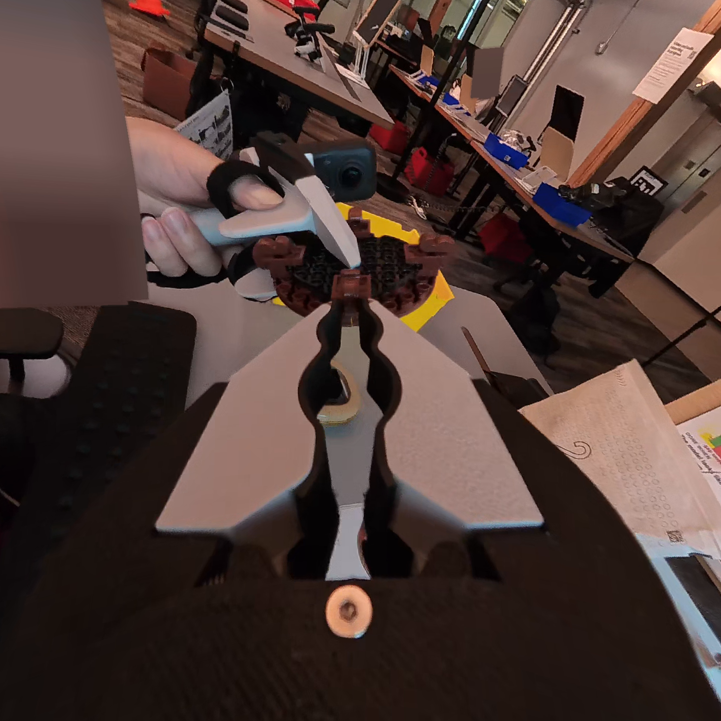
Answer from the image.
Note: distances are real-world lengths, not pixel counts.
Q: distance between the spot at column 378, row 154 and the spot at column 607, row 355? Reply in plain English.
The spot at column 378, row 154 and the spot at column 607, row 355 are 2.99 m apart.
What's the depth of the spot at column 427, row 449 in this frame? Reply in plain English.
The camera is separated from the spot at column 427, row 449 by 0.08 m.
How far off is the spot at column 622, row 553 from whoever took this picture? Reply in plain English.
Along the camera's viewing axis, the spot at column 622, row 553 is 0.06 m out.
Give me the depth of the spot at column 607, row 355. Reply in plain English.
The camera sees the spot at column 607, row 355 at a depth of 3.14 m.
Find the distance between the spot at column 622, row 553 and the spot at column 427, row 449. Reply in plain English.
distance from the spot at column 622, row 553 to the spot at column 427, row 449 is roughly 0.03 m
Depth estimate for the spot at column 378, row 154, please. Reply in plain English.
Relative to the camera, the spot at column 378, row 154 sits at a depth of 4.13 m.
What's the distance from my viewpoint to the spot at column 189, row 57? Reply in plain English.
Measured from the camera, the spot at column 189, row 57 is 3.50 m away.
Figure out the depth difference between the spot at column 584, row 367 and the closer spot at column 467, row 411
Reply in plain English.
The difference in camera distance, the spot at column 584, row 367 minus the spot at column 467, row 411, is 2.69 m.
